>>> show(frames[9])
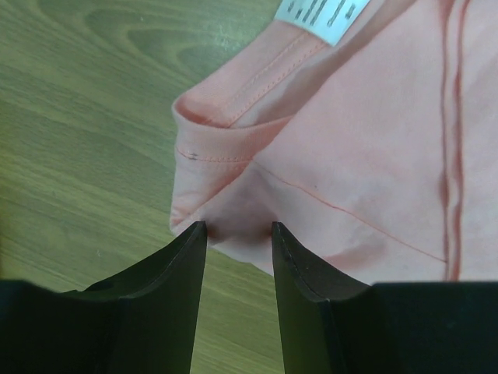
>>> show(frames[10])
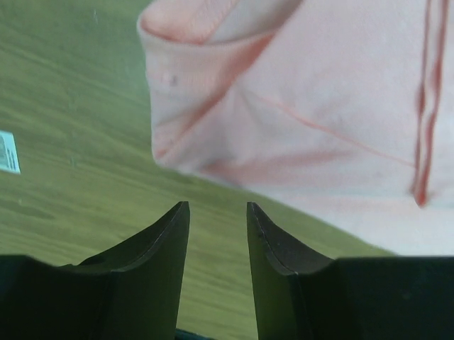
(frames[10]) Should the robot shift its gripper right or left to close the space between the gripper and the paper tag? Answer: left
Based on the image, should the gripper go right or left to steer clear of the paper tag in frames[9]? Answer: left
